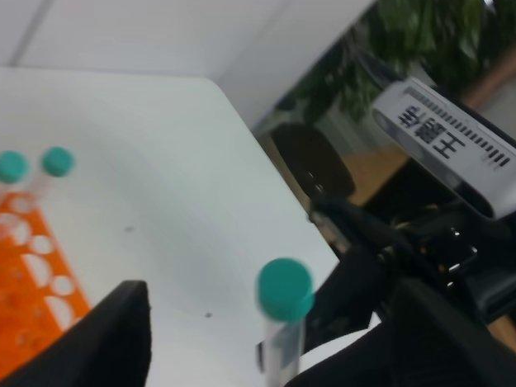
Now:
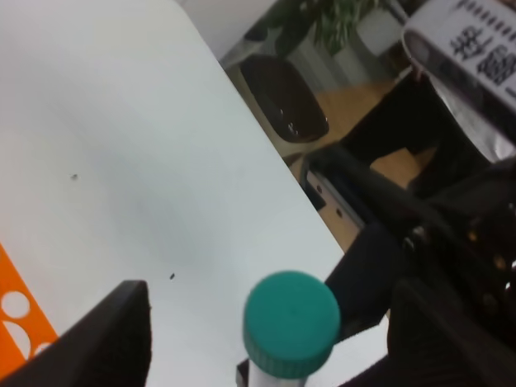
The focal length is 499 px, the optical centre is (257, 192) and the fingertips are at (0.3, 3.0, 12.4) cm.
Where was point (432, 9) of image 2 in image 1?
[387, 94]
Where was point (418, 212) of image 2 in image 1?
[389, 236]
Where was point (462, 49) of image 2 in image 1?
[406, 121]
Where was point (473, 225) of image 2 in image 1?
[423, 242]
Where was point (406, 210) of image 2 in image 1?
[379, 233]
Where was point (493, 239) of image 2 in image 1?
[439, 252]
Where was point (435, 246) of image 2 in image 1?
[402, 260]
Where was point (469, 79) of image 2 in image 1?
[410, 140]
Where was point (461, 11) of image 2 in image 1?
[406, 96]
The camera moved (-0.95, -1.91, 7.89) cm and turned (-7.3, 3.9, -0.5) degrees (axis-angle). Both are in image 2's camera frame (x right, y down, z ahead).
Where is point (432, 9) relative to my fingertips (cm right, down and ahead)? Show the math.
Same point in image 1: (387, 94)
Lens distortion: small
Without the rotation = (387, 94) rotated by (7.3, -3.9, 0.5) degrees = (356, 29)
Disparity in x = 356 − 432 = -76 px
Pixels from centre = 356 − 257 = 99 px
Depth = (focal length × move right − pixels from centre × move ahead) ÷ disparity = (499 × (-0.95) − 99 × 7.89) ÷ (-76) = (-474.05 − 781.11) ÷ (-76) = -1255.16 ÷ (-76) = 16.5 cm
Right of the camera = (x − centre x) × depth ÷ focal length = (432 − 257) × 16.5 ÷ 499 = 5.8 cm
Down from the camera = (y − centre y) × depth ÷ focal length = (9 − 192) × 16.5 ÷ 499 = -6.1 cm
From the fingertips = (right, down, depth) − fingertips = (5.8, -6.1, 16.5) − (0.3, 3.0, 12.4) = (5.5, -9.1, 4.1) cm
If I closed now, would that point be between the fingertips? no
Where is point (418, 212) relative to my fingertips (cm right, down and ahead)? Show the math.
Same point in image 1: (389, 236)
Lens distortion: small
Without the rotation = (389, 236) rotated by (7.3, -3.9, 0.5) degrees = (353, 173)
Disparity in x = 353 − 418 = -65 px
Pixels from centre = 353 − 257 = 96 px
Depth = (focal length × move right − pixels from centre × move ahead) ÷ disparity = (499 × (-0.95) − 96 × 7.89) ÷ (-65) = (-474.05 − 757.44) ÷ (-65) = -1231.49 ÷ (-65) = 18.9 cm
Right of the camera = (x − centre x) × depth ÷ focal length = (418 − 257) × 18.9 ÷ 499 = 6.1 cm
Down from the camera = (y − centre y) × depth ÷ focal length = (212 − 192) × 18.9 ÷ 499 = 0.8 cm
From the fingertips = (right, down, depth) − fingertips = (6.1, 0.8, 18.9) − (0.3, 3.0, 12.4) = (5.8, -2.2, 6.5) cm
If I closed now, would that point be between the fingertips? no
